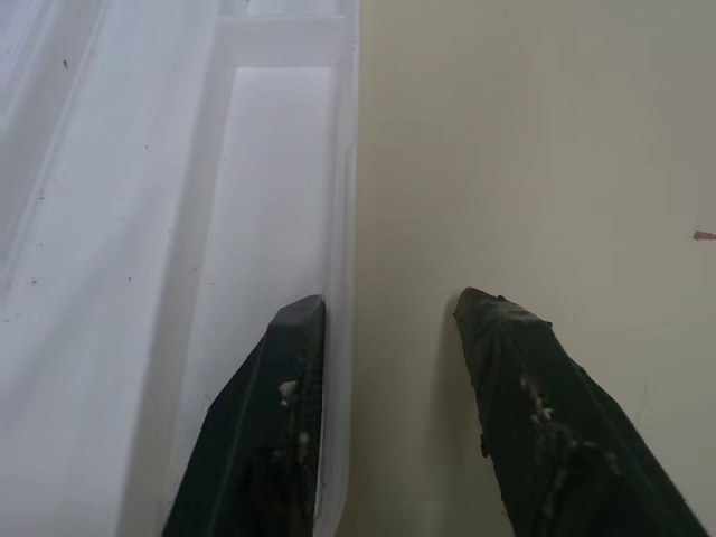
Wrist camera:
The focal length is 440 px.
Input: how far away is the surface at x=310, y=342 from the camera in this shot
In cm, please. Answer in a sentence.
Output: It's 8.4 centimeters away.
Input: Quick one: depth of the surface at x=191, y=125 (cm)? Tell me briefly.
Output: Close to 12.1 centimeters.
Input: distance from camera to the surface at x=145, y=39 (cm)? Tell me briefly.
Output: Approximately 13.0 centimeters.
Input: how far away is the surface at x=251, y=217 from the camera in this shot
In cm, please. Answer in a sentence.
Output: I'd estimate 11.4 centimeters.
